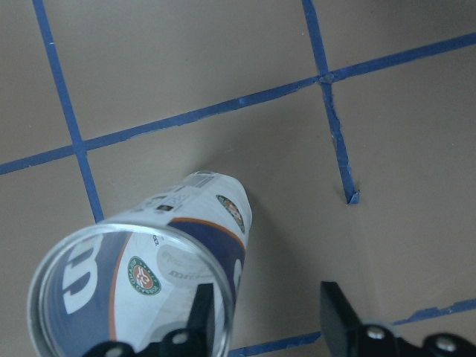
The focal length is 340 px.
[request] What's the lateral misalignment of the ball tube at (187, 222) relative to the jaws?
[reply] 40 millimetres to the left
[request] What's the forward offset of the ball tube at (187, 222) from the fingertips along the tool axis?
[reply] 24 millimetres
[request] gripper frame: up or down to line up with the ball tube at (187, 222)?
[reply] up
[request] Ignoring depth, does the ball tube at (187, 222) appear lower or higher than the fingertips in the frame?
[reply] higher
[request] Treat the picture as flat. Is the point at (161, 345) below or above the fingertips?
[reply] below
